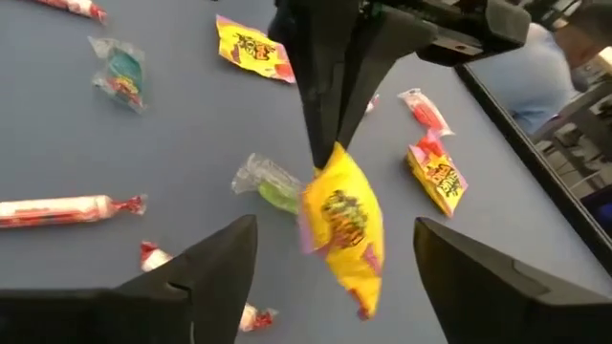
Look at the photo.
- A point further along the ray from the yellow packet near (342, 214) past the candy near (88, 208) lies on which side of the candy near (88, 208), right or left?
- Left
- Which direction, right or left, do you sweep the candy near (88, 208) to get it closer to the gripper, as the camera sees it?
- Right
